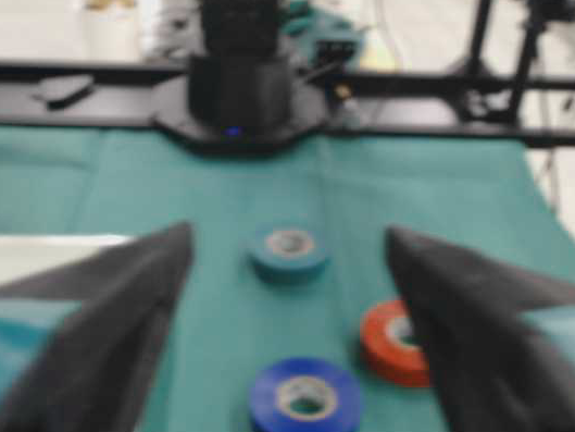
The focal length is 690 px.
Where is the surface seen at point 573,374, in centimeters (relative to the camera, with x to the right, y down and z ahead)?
(3.6, 2.0, 8.9)

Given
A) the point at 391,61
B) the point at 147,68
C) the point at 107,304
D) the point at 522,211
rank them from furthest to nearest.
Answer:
the point at 391,61 → the point at 147,68 → the point at 522,211 → the point at 107,304

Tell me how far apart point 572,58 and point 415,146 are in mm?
902

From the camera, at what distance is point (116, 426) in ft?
0.406

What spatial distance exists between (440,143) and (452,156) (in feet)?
0.111

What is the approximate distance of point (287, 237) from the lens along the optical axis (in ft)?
2.060

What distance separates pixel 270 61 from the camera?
2.498 feet

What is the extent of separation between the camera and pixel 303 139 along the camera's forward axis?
0.824 metres

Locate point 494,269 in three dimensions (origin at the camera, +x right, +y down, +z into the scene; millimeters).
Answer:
(36, 9, 122)

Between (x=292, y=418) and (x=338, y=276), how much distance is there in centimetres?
18.1

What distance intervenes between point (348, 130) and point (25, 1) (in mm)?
2561

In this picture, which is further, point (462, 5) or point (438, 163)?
point (462, 5)

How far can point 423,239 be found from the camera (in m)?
0.150

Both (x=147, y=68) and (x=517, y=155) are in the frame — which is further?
(x=147, y=68)

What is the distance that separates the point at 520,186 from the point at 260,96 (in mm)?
305

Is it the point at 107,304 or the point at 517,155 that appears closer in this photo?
the point at 107,304

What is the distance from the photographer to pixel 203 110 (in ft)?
2.615

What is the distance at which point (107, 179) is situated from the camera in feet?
2.353

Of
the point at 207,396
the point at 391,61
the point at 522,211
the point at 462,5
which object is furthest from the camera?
the point at 462,5

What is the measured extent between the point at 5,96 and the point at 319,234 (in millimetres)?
491

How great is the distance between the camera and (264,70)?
76.2cm

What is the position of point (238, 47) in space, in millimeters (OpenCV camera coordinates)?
(-53, -183, 750)

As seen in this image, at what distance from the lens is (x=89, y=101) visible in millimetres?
879
